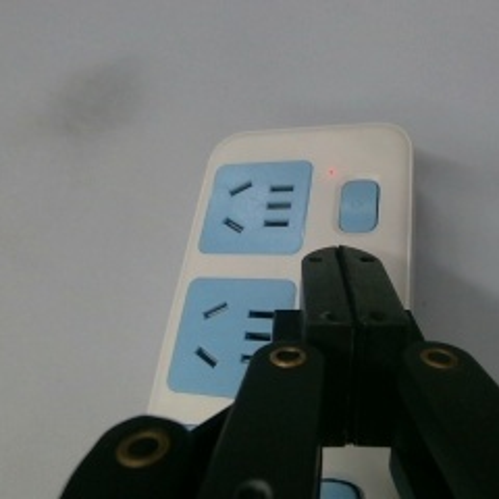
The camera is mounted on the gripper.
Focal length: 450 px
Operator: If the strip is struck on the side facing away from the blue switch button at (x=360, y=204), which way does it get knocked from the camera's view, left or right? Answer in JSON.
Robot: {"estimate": "right"}
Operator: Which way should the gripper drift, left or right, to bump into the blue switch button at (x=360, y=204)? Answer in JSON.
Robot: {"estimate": "right"}
